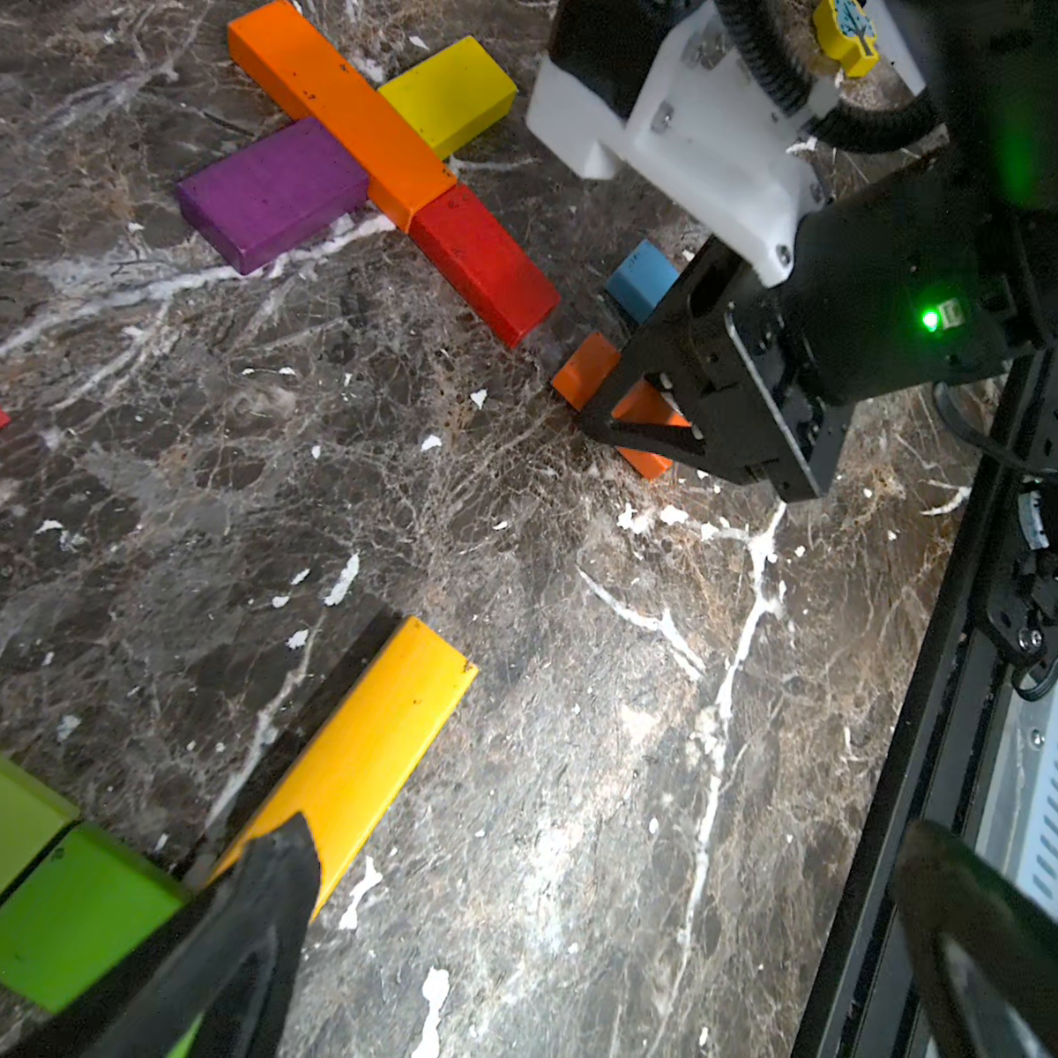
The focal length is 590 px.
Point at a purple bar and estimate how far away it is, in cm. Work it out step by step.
Pixel: (294, 182)
Opposite edges: (202, 234), (347, 152)
Apparent span = √((347 - 202)² + (234 - 152)²) = 167 px
Actual span ≈ 6.1 cm
Distance = focal length · actual span / apparent span = 590 · 6.1 / 167 = 21.6 cm
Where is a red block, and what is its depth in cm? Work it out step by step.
Pixel: (459, 233)
Opposite edges: (456, 288), (511, 239)
Apparent span = √((511 - 456)² + (288 - 239)²) = 74 px
Actual span ≈ 3.1 cm
Distance = focal length · actual span / apparent span = 590 · 3.1 / 74 = 24.7 cm
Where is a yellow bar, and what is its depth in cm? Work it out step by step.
Pixel: (341, 784)
Opposite edges: (311, 742), (390, 803)
Apparent span = √((390 - 311)² + (803 - 742)²) = 100 px
Actual span ≈ 2.9 cm
Distance = focal length · actual span / apparent span = 590 · 2.9 / 100 = 17.1 cm
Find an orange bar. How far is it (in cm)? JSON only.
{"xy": [277, 46], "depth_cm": 22.5}
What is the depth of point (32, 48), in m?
0.200
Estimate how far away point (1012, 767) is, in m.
0.330
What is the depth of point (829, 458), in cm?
18.7
